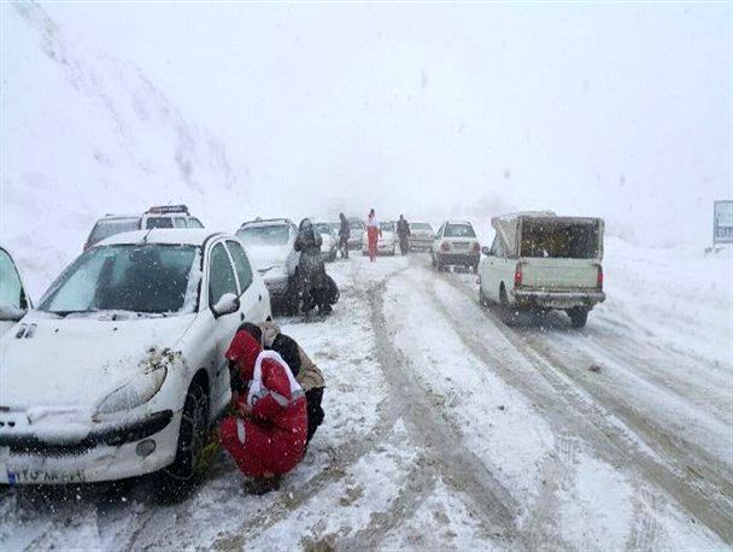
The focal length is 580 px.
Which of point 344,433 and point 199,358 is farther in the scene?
point 344,433

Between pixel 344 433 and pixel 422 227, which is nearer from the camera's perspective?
pixel 344 433

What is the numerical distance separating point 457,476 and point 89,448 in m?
2.76

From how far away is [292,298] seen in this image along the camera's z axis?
1150 centimetres

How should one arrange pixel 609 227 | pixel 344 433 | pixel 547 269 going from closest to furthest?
1. pixel 344 433
2. pixel 547 269
3. pixel 609 227

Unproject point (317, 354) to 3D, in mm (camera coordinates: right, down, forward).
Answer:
(-717, 1160, 8469)

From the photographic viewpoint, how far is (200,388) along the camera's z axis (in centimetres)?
458

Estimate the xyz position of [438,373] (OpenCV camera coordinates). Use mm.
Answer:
(956, 1294, 7684)

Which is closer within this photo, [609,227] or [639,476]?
[639,476]

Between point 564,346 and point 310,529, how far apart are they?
6.53 m

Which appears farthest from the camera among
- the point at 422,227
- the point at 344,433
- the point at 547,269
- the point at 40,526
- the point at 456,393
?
the point at 422,227

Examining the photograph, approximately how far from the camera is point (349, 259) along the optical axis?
2483cm

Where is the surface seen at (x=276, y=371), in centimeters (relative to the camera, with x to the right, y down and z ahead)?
(-67, 71, 427)

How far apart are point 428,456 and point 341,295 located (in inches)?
361

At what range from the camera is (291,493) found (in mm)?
4398

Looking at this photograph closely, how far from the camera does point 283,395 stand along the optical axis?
13.9 ft

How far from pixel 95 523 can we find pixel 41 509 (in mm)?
470

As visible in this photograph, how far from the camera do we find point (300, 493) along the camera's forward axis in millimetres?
4398

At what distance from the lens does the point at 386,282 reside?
54.3 feet

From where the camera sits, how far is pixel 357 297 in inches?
547

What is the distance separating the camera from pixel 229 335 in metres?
5.32

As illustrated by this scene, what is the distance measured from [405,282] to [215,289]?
1158 centimetres

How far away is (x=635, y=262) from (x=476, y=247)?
604 centimetres
